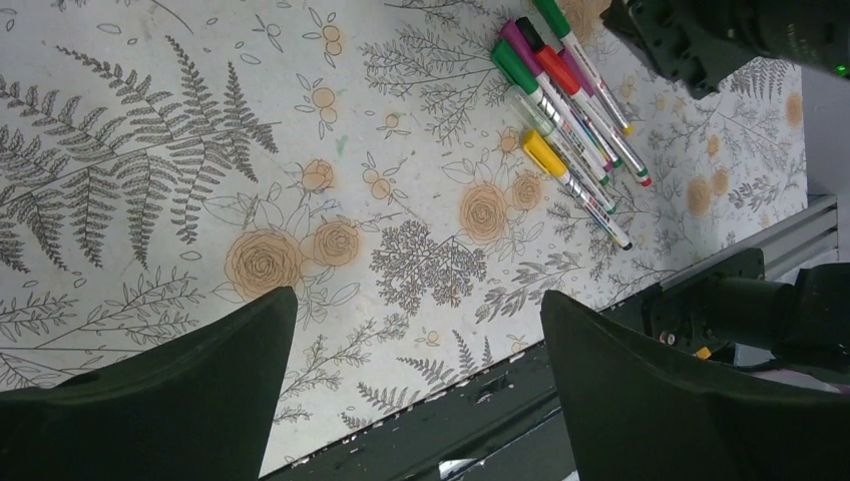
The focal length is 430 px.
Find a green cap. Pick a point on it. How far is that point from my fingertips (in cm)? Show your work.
Where the fingertips would meet: at (420, 299), depth ≈ 14.9 cm
Green cap: at (505, 59), depth ≈ 29.0 cm
Forward = object depth − fingertip depth = 29.0 − 14.9 = 14.1 cm
Right of the fingertips ≈ 5.5 cm
Down from the fingertips ≈ -14.4 cm
Straight-line distance = √(forward² + right² + down²) = √(14.1² + 5.5² + (-14.4)²) = 20.9 cm
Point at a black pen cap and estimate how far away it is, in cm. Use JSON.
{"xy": [535, 42], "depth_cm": 29.8}
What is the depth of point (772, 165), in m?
0.486
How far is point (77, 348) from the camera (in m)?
0.195
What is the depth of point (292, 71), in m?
0.232
